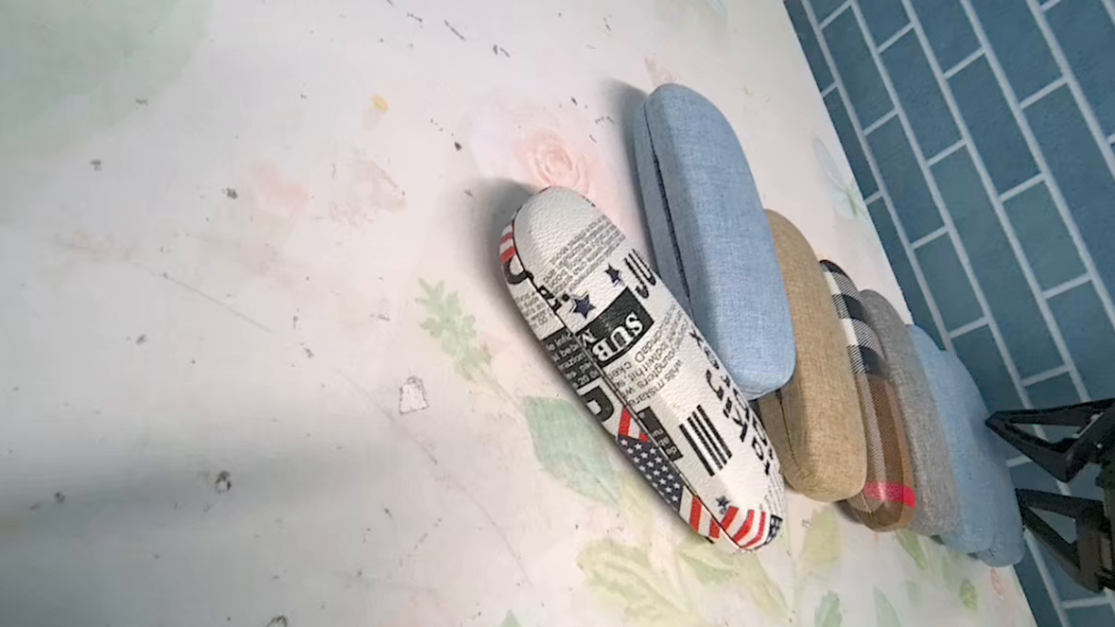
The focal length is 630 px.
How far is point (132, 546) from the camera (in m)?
0.139
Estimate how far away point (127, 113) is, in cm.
16.8
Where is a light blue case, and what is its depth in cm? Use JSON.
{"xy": [701, 200], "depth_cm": 29.6}
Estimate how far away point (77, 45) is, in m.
0.165
